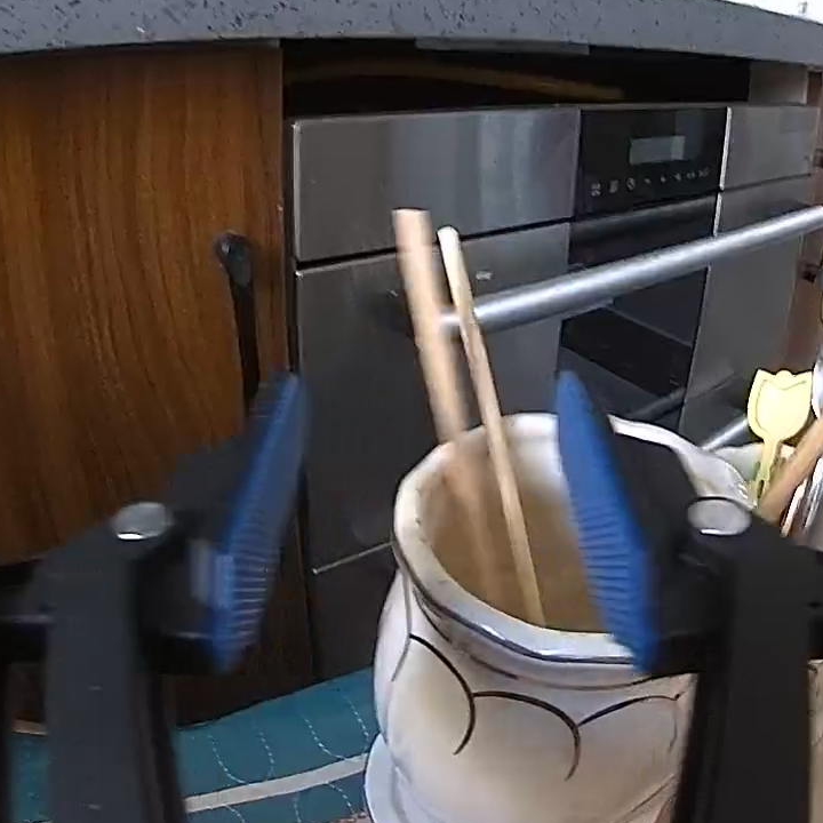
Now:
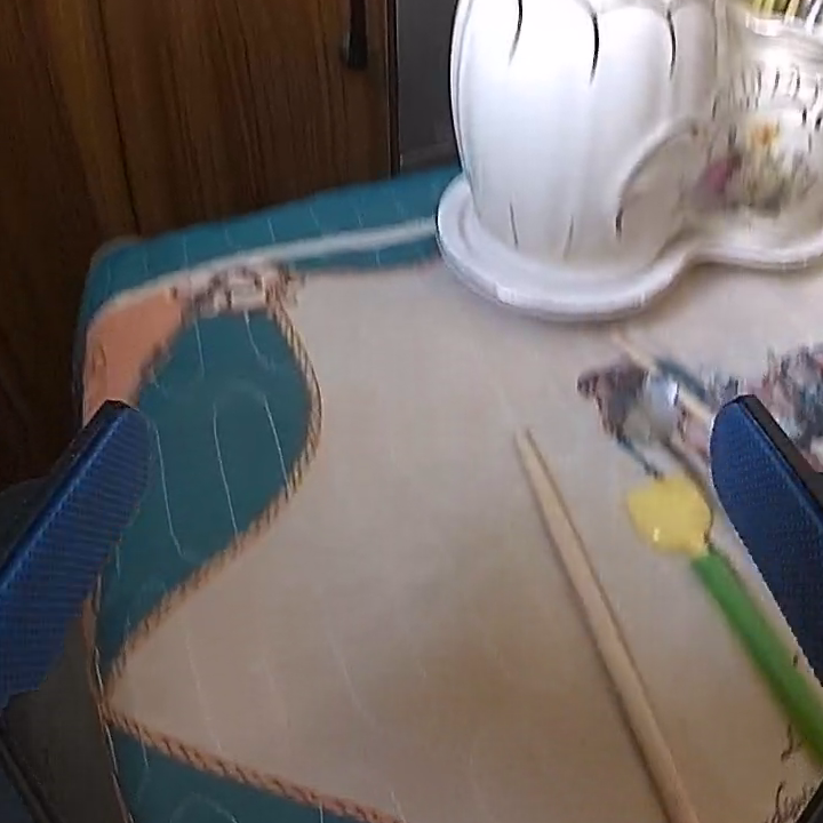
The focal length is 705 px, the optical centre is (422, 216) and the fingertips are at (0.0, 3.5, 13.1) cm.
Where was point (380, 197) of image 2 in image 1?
[293, 725]
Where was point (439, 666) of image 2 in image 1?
out of view
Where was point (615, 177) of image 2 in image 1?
out of view
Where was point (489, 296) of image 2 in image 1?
out of view
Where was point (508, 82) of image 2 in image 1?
[456, 767]
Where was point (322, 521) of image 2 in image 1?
out of view
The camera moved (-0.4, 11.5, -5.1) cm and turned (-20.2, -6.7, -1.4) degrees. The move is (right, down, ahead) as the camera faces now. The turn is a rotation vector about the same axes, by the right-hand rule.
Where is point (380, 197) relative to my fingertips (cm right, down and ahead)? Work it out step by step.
In image 1: (293, 725)
Lens distortion: too large to triangulate
Depth by eye: about 32.7 cm
Right of the camera = (x - centre x) * depth / focal length = (380 - 422) * 32.7 / 705 = -1.9 cm
Down from the camera = (y - centre y) * depth / focal length = (197 - 216) * 32.7 / 705 = -0.9 cm
From the fingertips = (right, down, depth) - fingertips = (-1.9, -0.9, 32.7) - (0.0, 3.5, 13.1) = (-1.9, -4.4, 19.6) cm
Would the fingertips close on that exact spot? no
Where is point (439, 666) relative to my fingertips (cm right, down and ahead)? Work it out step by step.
In image 1: out of view, so can't triangulate
Depth by eye: about 15.7 cm
Right of the camera: about 0.4 cm
Down from the camera: about 11.8 cm
From the fingertips = (right, down, depth) - fingertips = (0.4, 11.8, 15.7) - (0.0, 3.5, 13.1) = (0.4, 8.3, 2.6) cm
Would the fingertips close on that exact spot? no
